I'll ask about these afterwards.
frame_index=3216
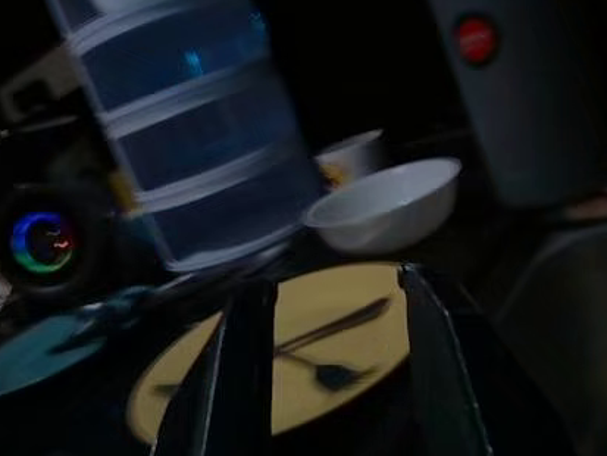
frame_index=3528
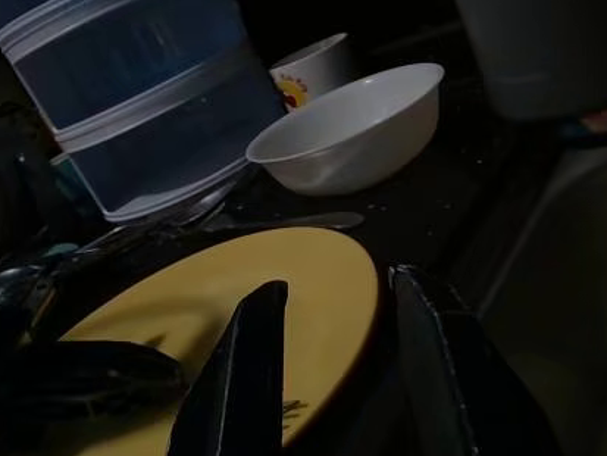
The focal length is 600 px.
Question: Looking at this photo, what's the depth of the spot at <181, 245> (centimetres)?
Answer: 47.1 centimeters

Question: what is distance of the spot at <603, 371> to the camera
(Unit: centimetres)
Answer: 39.0 centimeters

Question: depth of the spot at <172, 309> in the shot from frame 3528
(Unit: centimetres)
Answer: 35.7 centimeters

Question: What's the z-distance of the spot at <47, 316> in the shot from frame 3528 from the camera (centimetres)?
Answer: 46.0 centimeters

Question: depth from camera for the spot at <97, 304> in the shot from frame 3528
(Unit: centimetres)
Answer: 43.8 centimeters

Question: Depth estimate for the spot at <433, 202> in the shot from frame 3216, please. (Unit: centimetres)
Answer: 51.4 centimeters

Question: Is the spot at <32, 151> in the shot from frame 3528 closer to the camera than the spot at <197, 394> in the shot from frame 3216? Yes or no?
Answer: no

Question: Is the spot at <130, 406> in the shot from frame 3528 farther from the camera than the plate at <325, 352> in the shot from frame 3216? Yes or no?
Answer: no

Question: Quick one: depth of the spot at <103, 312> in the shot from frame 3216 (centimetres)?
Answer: 65.8 centimeters

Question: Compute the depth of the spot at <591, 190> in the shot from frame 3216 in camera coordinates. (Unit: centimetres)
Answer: 51.1 centimeters

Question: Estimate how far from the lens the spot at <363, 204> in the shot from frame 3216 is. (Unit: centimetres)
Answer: 63.2 centimeters

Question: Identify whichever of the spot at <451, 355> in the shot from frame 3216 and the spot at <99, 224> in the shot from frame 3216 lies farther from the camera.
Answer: the spot at <99, 224> in the shot from frame 3216

